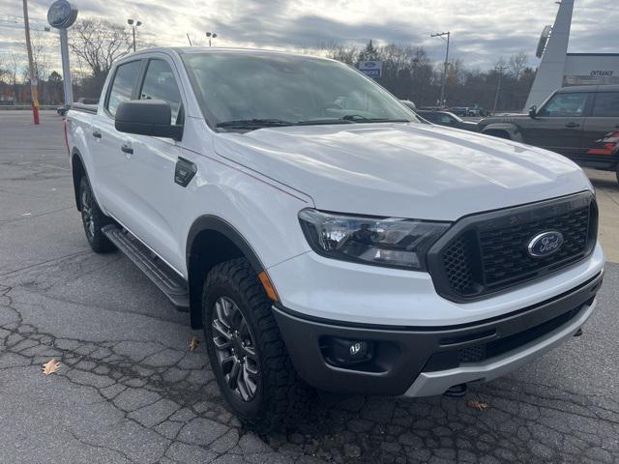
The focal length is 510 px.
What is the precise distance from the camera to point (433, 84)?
2709 inches

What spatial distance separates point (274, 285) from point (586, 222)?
5.28 ft

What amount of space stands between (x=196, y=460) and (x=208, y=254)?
3.47ft

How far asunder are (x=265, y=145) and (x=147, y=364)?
5.55 ft

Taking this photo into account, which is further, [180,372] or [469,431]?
[180,372]

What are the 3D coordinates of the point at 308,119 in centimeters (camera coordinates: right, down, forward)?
(-1, -72, 325)

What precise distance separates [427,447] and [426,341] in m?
0.89

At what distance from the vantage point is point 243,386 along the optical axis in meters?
2.60

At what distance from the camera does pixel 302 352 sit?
81.4 inches

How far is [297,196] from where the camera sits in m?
2.10

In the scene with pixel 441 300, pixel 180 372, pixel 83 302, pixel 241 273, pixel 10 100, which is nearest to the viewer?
pixel 441 300

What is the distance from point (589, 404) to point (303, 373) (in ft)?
5.94

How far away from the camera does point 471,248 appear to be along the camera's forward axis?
2043mm

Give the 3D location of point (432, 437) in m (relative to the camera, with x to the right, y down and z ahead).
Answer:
(0.63, 1.05, 2.60)

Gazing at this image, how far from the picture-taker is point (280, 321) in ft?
6.88

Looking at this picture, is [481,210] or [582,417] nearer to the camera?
[481,210]

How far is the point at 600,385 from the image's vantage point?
307cm

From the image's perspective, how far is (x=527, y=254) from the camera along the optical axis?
2180mm

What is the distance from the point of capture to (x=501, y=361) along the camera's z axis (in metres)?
2.18

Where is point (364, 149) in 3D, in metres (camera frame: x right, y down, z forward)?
(0.27, -0.40, 2.48)

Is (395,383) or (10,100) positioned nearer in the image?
(395,383)

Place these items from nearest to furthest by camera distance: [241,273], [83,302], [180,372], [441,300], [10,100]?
[441,300]
[241,273]
[180,372]
[83,302]
[10,100]

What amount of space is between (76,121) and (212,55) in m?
2.58
